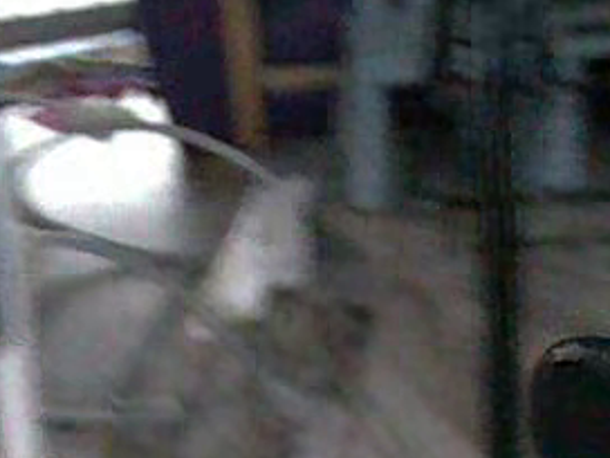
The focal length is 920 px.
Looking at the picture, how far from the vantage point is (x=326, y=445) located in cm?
111.1

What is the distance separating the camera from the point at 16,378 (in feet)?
1.362

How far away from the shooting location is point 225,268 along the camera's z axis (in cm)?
115.3

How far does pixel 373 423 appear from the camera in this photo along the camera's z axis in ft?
3.755

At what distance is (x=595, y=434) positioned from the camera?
0.094m

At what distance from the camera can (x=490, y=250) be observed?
0.852 metres
